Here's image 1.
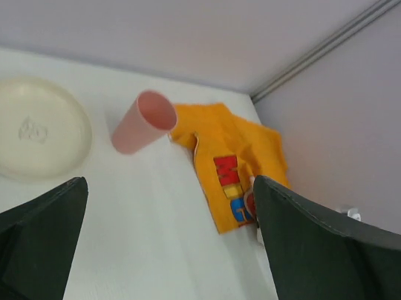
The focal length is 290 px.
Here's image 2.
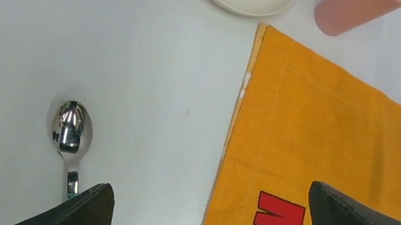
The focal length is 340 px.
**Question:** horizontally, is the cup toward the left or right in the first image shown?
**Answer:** left

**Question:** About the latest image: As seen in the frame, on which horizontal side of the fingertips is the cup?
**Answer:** right

